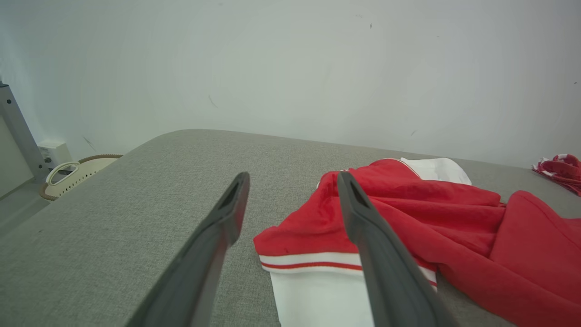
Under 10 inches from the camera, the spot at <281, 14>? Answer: no
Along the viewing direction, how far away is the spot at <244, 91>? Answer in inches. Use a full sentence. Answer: The photo places the spot at <244, 91> at a depth of 22.8 inches.
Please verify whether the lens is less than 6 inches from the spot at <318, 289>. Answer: no
